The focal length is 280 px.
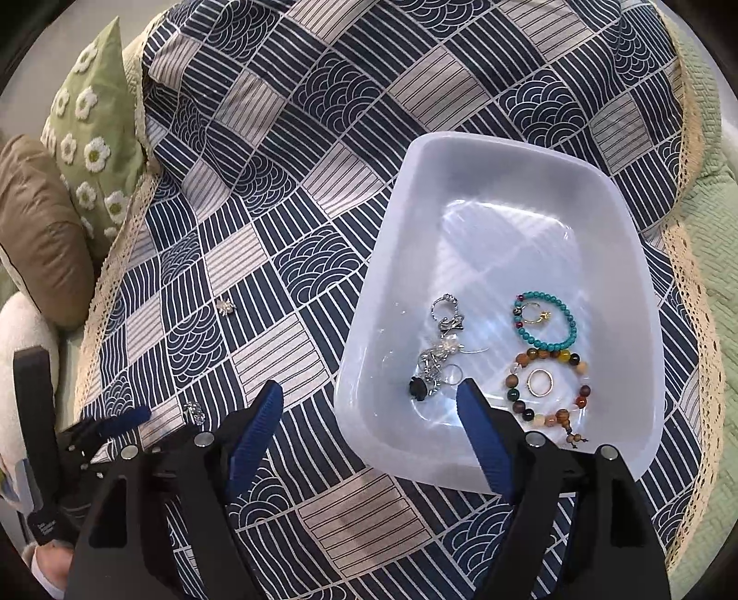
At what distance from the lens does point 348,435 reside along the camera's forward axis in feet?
0.428

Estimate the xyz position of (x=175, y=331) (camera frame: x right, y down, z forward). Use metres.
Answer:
(-0.210, 0.026, 0.260)

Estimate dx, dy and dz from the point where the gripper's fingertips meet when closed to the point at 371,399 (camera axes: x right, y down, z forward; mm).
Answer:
(1, 12, 16)

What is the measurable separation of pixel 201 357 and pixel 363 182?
0.822 feet

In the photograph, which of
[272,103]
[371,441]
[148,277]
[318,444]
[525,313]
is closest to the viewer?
[371,441]

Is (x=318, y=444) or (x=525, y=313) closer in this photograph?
(x=318, y=444)

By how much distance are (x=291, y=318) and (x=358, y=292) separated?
6.4 centimetres

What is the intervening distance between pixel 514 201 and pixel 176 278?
1.327 feet

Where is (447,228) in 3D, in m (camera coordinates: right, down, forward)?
(0.078, -0.077, 0.263)

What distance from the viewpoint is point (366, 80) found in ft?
0.688

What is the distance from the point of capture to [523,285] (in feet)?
0.734

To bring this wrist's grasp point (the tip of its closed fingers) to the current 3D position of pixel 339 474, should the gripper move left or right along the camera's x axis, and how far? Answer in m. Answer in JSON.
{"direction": "left", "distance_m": 0.021}

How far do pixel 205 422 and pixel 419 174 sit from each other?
0.285m

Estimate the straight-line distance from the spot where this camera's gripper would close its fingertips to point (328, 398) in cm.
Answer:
8.9

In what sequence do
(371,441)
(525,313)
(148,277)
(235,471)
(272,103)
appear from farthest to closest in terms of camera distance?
(148,277)
(272,103)
(525,313)
(371,441)
(235,471)

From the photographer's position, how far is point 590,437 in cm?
14.8

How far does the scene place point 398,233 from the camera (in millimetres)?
183

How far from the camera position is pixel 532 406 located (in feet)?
0.583

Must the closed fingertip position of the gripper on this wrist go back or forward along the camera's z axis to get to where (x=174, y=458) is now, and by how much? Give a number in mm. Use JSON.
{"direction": "back", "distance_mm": 67}

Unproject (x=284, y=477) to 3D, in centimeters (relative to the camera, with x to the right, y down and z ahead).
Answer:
(-6.3, 12.9, 18.2)

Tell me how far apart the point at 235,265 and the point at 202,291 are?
0.048 meters

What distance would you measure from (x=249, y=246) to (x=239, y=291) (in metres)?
0.059

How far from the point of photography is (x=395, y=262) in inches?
6.96

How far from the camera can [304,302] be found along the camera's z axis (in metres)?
0.250

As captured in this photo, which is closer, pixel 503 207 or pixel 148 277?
pixel 503 207

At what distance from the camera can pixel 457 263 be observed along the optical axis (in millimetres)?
244
